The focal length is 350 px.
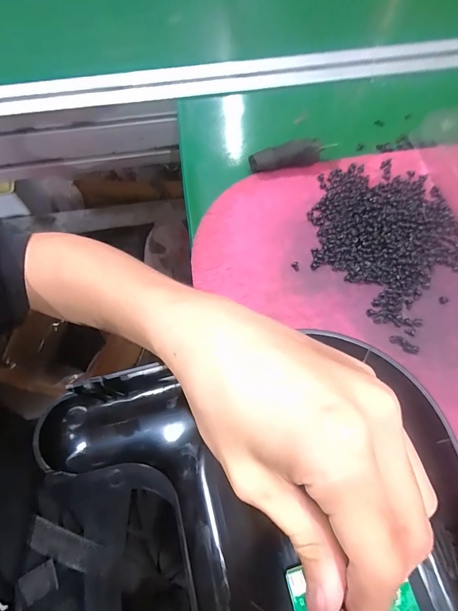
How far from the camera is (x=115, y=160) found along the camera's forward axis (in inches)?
15.35

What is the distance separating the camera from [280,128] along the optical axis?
310 mm

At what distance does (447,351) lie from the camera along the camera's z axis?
0.753ft

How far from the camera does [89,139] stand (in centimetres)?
36.4

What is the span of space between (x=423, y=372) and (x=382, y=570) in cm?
14.4

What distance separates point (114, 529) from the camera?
13.54 inches

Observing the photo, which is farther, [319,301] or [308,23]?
[308,23]

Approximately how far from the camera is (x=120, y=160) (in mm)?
389

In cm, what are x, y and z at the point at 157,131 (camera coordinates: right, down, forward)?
(-7.4, -18.0, 36.2)

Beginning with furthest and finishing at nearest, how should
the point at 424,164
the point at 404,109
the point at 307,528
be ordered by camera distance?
the point at 404,109
the point at 424,164
the point at 307,528

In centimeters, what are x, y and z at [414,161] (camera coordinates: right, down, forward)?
(14.8, -11.5, 28.1)

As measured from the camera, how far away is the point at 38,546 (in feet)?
1.031

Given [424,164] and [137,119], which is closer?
[424,164]

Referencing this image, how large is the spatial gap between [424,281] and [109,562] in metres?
0.365

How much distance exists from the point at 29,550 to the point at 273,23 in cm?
105.9

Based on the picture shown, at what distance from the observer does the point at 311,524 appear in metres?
0.131

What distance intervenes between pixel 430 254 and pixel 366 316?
0.225 ft

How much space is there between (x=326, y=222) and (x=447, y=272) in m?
0.092

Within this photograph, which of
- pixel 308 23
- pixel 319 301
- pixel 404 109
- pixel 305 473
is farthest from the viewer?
pixel 308 23

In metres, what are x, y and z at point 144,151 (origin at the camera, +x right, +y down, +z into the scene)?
(-0.093, -0.169, 0.384)

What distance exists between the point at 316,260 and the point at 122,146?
0.258 metres

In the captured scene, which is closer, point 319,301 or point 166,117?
point 319,301

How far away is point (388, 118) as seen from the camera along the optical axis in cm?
30.7
